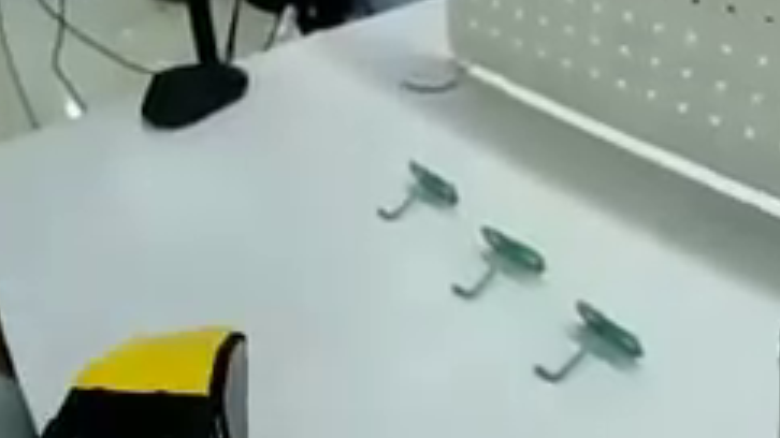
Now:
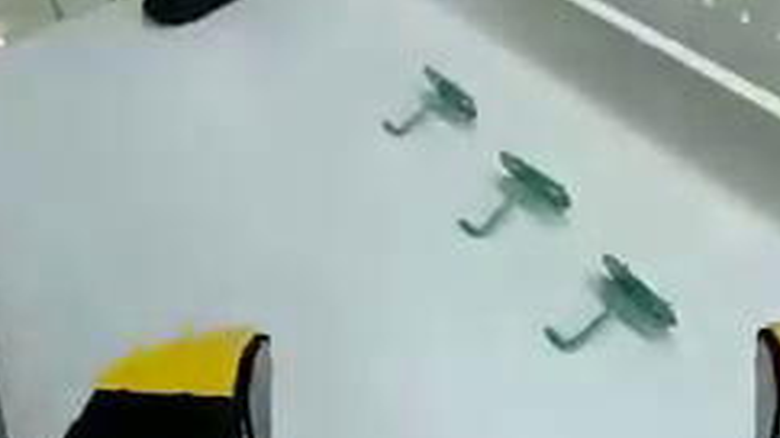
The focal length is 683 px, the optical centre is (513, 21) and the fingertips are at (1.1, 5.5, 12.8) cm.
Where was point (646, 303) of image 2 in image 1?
[617, 339]
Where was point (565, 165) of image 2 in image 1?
[539, 236]
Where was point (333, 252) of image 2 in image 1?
[342, 317]
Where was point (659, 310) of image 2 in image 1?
[628, 344]
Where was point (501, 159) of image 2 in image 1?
[482, 234]
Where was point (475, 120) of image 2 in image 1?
[456, 205]
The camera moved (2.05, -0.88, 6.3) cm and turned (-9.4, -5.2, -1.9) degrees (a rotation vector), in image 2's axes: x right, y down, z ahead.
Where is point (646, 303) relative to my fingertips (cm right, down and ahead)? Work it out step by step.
Same point in image 1: (617, 339)
Lens distortion: too large to triangulate
Estimated depth ≈ 25.8 cm
Right of the camera ≈ 5.4 cm
Down from the camera ≈ 11.5 cm
From the fingertips = (right, down, depth) - fingertips = (5.4, 11.5, 25.8) - (1.1, 5.5, 12.8) = (4.3, 6.0, 13.0) cm
Would closing now pinch that exact spot? no
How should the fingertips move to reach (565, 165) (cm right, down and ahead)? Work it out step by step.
Same point in image 1: (539, 236)
Lens distortion: too large to triangulate
Estimated depth ≈ 34.7 cm
Right of the camera ≈ 2.7 cm
Down from the camera ≈ 7.5 cm
From the fingertips = (right, down, depth) - fingertips = (2.7, 7.5, 34.7) - (1.1, 5.5, 12.8) = (1.6, 2.0, 21.9) cm
Would closing now pinch that exact spot? no
